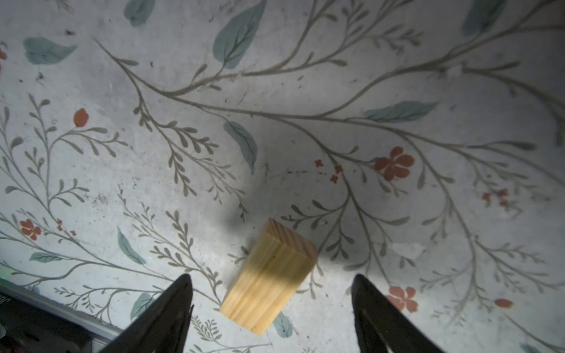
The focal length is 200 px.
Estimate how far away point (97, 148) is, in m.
0.113
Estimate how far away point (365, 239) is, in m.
0.104
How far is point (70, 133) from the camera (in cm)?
11.3
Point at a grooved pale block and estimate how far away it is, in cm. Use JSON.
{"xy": [279, 264], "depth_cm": 9.9}
